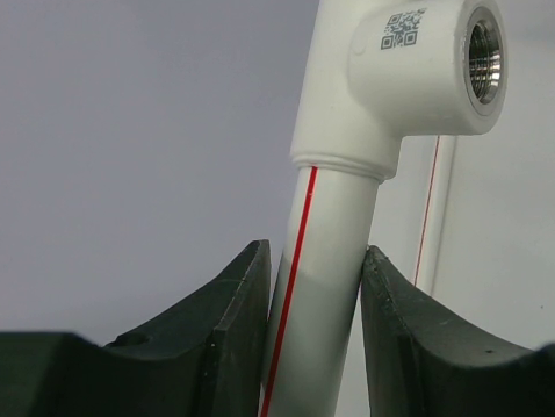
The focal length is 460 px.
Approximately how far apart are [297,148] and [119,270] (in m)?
0.488

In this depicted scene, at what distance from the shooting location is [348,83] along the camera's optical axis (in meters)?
0.129

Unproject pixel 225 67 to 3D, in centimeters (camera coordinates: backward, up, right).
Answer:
(-55.9, 17.3, -6.3)

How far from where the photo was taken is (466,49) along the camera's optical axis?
0.110 meters

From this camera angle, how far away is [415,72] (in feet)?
0.373

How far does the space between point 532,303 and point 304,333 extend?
0.391m

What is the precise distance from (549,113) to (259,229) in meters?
0.405

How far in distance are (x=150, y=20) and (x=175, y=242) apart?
270 mm

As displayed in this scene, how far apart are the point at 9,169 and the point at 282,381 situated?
438 millimetres

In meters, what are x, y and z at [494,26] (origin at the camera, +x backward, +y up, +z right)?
(-0.119, 0.050, 0.060)

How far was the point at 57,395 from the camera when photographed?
37 millimetres

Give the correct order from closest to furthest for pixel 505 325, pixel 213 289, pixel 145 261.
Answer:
pixel 213 289
pixel 505 325
pixel 145 261

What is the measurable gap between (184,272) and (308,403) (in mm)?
516

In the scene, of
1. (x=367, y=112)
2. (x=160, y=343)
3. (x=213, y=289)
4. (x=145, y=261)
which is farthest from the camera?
(x=145, y=261)

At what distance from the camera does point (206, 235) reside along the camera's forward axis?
0.626m

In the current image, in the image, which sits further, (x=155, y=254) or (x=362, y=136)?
(x=155, y=254)

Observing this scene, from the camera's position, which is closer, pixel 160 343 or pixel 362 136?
pixel 160 343

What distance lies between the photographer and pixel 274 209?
678mm

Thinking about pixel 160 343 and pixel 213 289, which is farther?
pixel 213 289

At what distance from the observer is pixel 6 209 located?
1.568ft

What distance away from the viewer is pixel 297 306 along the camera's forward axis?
132 millimetres

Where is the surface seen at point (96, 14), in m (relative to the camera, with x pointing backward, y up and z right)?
(-0.462, 0.195, -0.181)

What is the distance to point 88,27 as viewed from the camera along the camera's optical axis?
462mm
